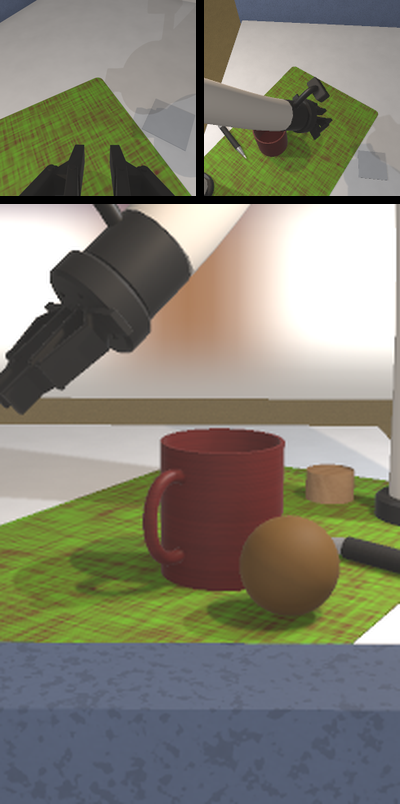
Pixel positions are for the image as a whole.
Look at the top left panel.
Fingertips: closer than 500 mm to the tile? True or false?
True
